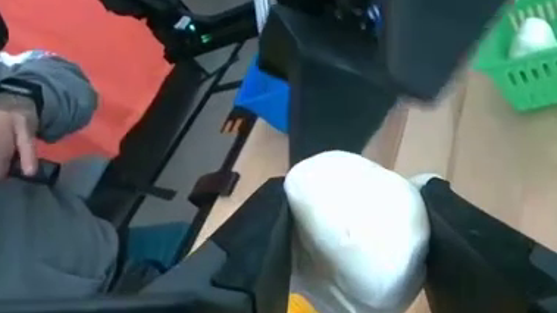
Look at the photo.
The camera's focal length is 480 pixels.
Question: Camera distance of pixel column 131, row 127 (feet)? A rough figure will do. Say it as you would aloud.
Answer: eight feet

Question: Which one is closer to the lens, pixel column 115, row 72 or pixel column 271, row 85, in this image?
Answer: pixel column 271, row 85

Question: Which has the lower depth value, pixel column 121, row 24 or pixel column 537, row 38?
Answer: pixel column 537, row 38

